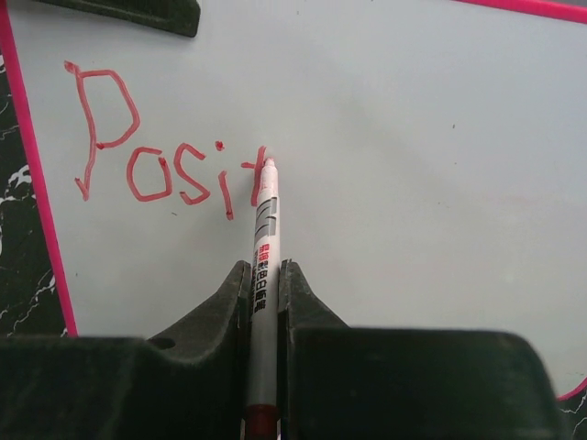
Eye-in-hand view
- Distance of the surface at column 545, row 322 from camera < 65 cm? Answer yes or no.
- Yes.
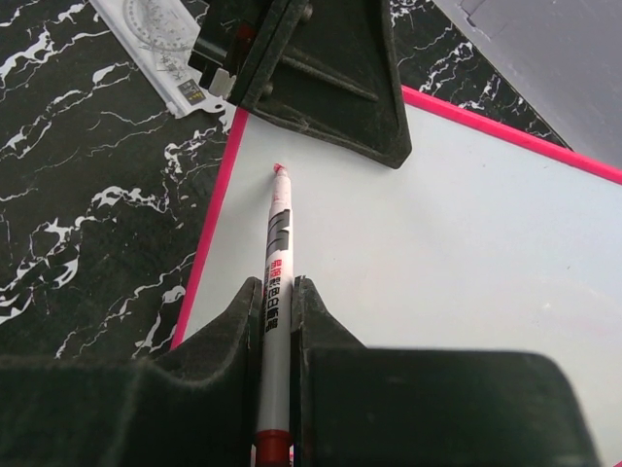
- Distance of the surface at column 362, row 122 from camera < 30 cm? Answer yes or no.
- Yes.
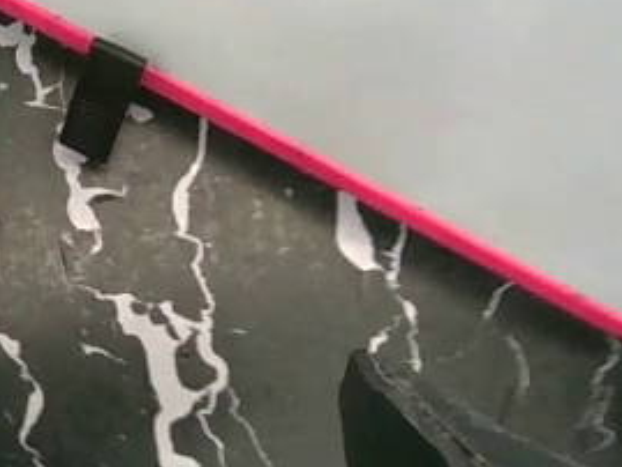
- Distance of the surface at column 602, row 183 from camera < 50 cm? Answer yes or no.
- Yes.
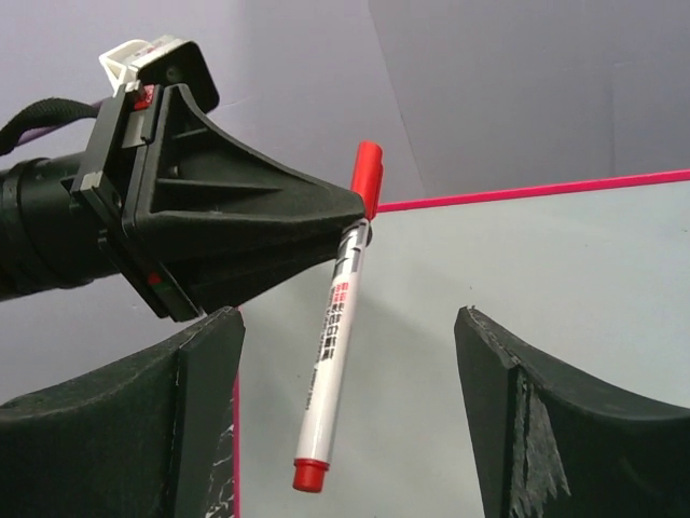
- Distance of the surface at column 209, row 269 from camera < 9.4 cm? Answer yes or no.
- No.
